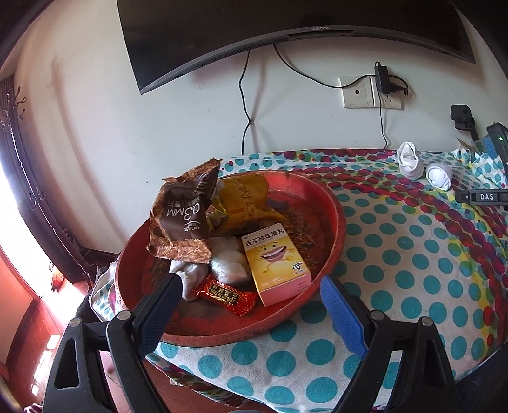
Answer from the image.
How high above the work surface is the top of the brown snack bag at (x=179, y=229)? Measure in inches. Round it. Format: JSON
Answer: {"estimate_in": 4}
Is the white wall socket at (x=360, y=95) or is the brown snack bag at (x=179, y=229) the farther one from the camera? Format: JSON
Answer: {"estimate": "white wall socket"}
